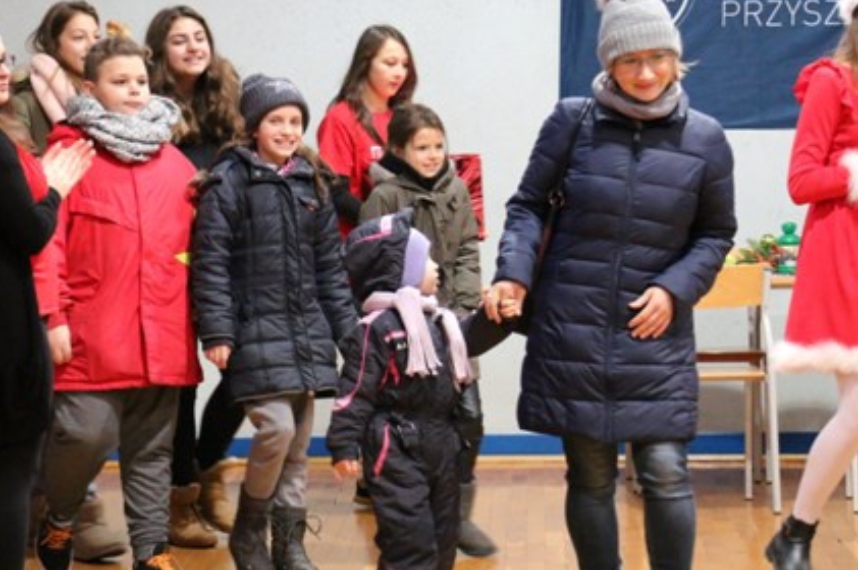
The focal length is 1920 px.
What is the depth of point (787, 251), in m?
7.584
